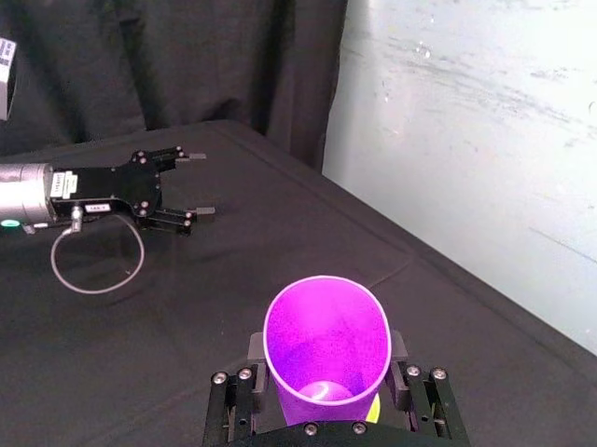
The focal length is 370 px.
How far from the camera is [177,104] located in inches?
31.20

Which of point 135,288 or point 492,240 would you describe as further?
point 492,240

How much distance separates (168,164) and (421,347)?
0.333 m

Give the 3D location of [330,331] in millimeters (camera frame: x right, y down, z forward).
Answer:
(15, 54, 194)

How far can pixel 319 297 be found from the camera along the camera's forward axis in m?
0.184

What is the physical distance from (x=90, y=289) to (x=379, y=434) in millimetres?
398

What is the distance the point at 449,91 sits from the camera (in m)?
0.697

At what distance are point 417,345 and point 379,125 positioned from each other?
621 mm

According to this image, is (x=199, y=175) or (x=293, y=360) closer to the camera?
(x=293, y=360)

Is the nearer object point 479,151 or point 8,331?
point 8,331

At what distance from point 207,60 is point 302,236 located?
47.6 centimetres

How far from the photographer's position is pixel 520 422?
31.8 centimetres

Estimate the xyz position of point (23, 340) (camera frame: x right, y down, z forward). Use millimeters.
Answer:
(-272, 109, 356)

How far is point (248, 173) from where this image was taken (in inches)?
25.76

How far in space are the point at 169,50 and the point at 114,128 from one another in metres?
0.194

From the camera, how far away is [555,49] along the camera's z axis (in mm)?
537

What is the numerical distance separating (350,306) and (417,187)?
705 millimetres

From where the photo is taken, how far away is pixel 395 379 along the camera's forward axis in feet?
0.505

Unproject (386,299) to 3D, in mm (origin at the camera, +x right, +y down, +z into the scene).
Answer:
(98, 82, 428)

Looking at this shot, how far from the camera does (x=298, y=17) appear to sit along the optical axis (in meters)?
0.755

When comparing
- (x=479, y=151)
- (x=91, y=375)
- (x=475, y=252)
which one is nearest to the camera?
(x=91, y=375)

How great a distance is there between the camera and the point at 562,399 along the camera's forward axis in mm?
337

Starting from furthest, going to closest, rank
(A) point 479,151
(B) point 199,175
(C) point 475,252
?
(C) point 475,252, (A) point 479,151, (B) point 199,175
